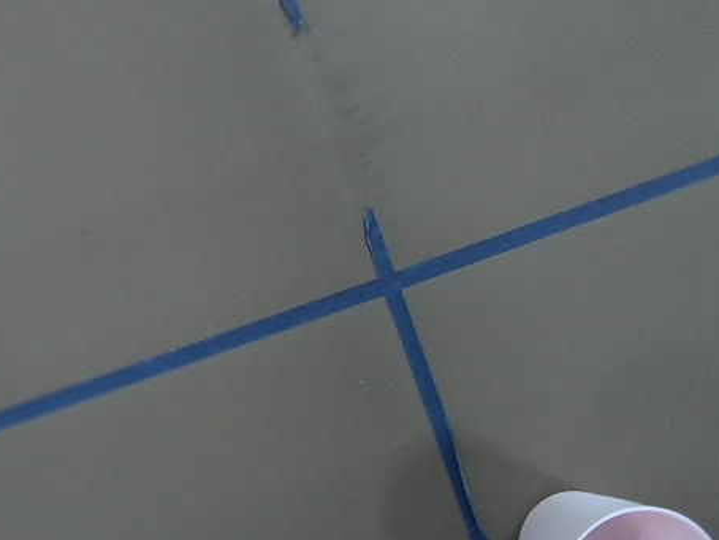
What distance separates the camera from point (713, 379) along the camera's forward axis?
1.345 ft

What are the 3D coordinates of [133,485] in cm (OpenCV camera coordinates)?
(-11.7, 11.1, 37.4)

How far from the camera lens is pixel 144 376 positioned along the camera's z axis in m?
0.380

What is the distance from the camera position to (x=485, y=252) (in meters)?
0.404

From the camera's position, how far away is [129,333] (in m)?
0.381

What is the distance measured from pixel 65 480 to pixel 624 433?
297mm

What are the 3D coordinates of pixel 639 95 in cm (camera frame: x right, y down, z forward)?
(15.6, -9.7, 42.1)

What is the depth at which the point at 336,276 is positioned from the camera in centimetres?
39.5

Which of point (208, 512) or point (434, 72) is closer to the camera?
point (208, 512)

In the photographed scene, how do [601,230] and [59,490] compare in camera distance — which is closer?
[59,490]

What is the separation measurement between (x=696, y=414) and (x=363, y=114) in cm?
24.5

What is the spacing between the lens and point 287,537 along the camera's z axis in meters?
0.379

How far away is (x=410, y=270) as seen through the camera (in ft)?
1.310

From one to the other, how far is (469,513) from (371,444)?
2.53 inches

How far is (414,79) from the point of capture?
409mm

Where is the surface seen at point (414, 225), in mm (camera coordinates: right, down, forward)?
(30, -24, 402)

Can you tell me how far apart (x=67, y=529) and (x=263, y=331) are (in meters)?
0.142

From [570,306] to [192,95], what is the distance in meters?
0.234

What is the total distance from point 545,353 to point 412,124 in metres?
0.144

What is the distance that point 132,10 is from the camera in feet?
1.303
